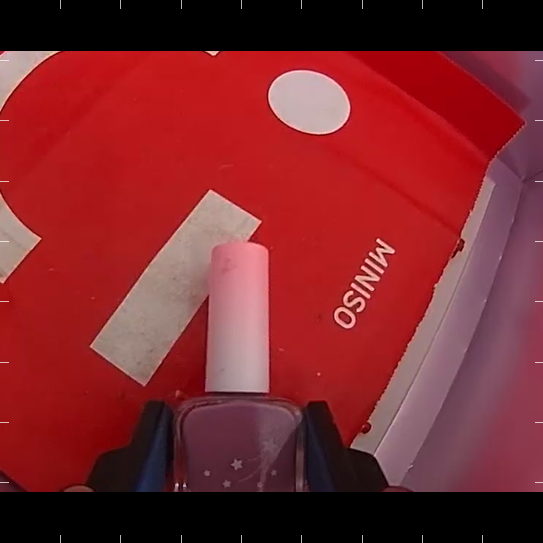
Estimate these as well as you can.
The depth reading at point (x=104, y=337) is 0.123 metres.
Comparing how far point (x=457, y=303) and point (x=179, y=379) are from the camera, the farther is point (x=457, y=303).
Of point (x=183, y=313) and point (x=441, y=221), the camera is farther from point (x=441, y=221).
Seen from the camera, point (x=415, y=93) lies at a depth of 0.171 metres.
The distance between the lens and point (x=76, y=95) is 0.146 metres.
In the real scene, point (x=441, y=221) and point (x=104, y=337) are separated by 0.125 metres, point to point.
